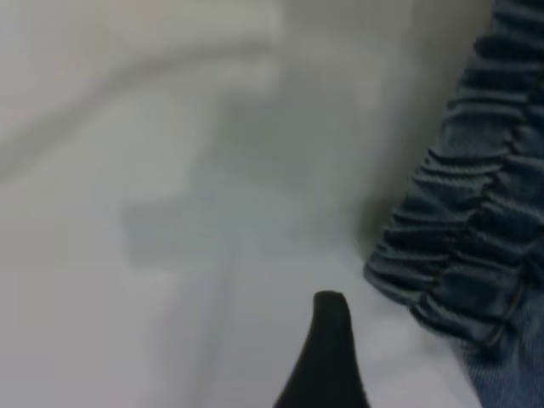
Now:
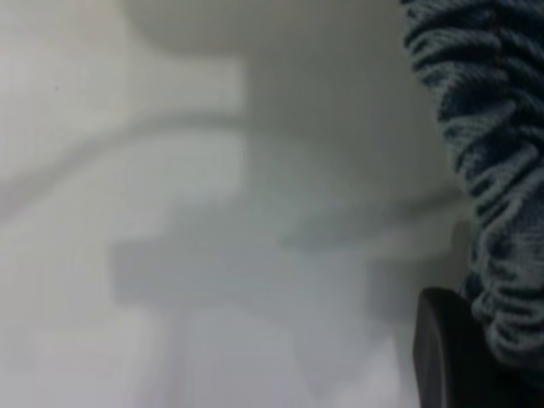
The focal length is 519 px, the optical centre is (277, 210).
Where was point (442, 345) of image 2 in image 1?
on the gripper
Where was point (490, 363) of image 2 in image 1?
on the gripper
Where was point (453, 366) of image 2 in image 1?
on the gripper
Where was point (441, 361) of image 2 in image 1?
on the gripper
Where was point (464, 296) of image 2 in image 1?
on the gripper
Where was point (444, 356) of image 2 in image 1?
on the gripper
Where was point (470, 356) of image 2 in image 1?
on the gripper
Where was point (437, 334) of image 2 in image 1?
on the gripper
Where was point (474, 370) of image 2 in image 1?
on the gripper
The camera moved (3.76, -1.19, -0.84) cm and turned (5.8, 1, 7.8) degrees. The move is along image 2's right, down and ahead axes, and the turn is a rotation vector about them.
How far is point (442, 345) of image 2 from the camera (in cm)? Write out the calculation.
Match in image 1: it moves with the camera, so can't triangulate
Depth by eye ≈ 9.9 cm
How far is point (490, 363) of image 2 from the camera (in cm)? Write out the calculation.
Match in image 1: it moves with the camera, so can't triangulate
Depth by eye ≈ 9.3 cm
